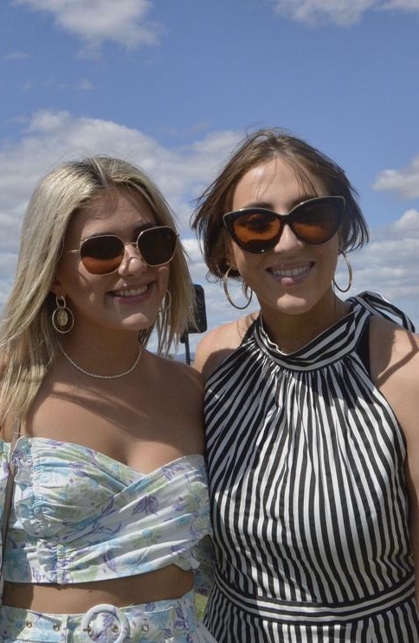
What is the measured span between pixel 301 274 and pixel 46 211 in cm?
74

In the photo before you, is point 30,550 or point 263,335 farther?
point 263,335

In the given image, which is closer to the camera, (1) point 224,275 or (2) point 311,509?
(2) point 311,509

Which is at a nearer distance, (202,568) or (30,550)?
(30,550)

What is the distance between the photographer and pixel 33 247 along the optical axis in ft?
7.81

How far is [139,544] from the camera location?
220cm

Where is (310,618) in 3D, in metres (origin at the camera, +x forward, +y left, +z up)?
(2.39, -0.29, -0.84)

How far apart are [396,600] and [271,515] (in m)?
0.43

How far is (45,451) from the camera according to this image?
2213 mm

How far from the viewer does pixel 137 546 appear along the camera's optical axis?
2.19 metres

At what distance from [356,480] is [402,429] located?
0.18 meters

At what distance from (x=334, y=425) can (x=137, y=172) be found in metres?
0.92

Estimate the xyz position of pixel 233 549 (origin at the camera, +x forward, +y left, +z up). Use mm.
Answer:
(2475, -70, -667)

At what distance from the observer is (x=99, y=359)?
2508mm

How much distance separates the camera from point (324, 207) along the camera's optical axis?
2.43 meters

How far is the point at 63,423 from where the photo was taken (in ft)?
7.55

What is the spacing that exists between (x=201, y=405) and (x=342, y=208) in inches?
30.3

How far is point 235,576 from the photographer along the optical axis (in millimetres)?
2531

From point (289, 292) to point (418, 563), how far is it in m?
0.83

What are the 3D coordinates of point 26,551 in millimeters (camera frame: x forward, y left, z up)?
(2207, 479, -603)

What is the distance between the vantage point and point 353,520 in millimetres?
2277
